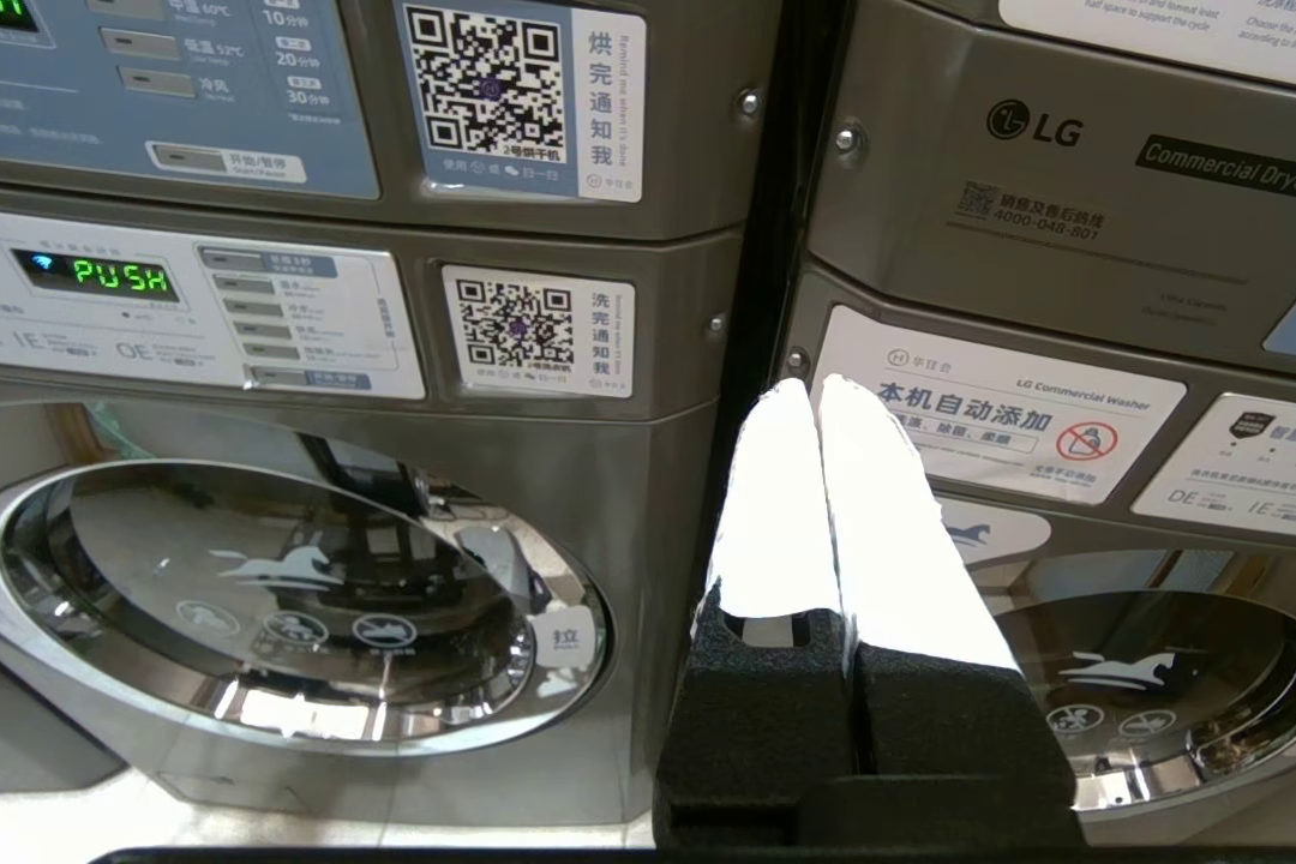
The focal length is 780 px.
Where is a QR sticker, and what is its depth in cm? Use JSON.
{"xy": [484, 55], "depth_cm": 32.5}
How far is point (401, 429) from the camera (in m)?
0.49
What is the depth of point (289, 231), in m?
0.38
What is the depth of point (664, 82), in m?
0.34
